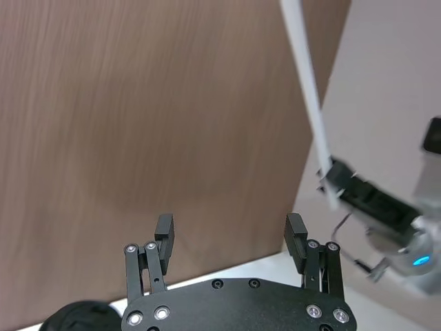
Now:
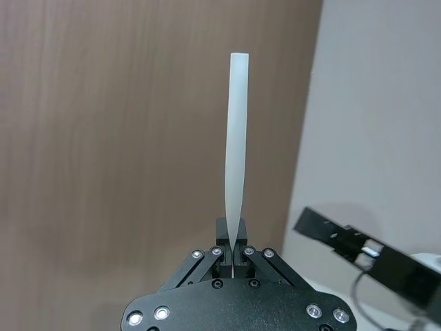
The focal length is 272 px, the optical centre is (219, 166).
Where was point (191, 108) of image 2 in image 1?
[215, 86]
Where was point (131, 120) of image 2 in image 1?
[166, 87]
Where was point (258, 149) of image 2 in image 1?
[269, 135]
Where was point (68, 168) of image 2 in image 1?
[114, 117]
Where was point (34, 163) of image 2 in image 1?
[90, 107]
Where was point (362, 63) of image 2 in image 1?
[374, 68]
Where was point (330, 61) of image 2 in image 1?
[345, 64]
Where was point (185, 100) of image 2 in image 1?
[212, 78]
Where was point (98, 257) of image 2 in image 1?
[125, 197]
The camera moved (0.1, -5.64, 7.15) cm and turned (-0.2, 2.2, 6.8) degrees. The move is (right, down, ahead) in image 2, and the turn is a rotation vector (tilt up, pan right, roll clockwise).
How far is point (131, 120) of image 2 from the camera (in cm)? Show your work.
Match in image 1: (166, 87)
Lens distortion: small
With the camera's turn undone = (166, 87) rotated by (0.2, -2.2, -6.8) degrees = (146, 93)
Shift in y = 93 - 120 = -27 px
Pixels from centre = 93 - 166 = -73 px
Depth = (focal length * move down - pixels from centre * move ahead) / shift = (272 * (-5.64) - (-73) * 7.15) / (-27) = (-1534.08 - (-521.95)) / (-27) = -1012.13 / (-27) = 37.5 cm
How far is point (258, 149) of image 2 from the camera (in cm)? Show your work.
Match in image 1: (269, 135)
Lens distortion: small
With the camera's turn undone = (269, 135) rotated by (0.2, -2.2, -6.8) degrees = (254, 129)
Shift in y = 129 - 149 = -20 px
Pixels from centre = 129 - 166 = -37 px
Depth = (focal length * move down - pixels from centre * move ahead) / shift = (272 * (-5.64) - (-37) * 7.15) / (-20) = (-1534.08 - (-264.55)) / (-20) = -1269.53 / (-20) = 63.5 cm
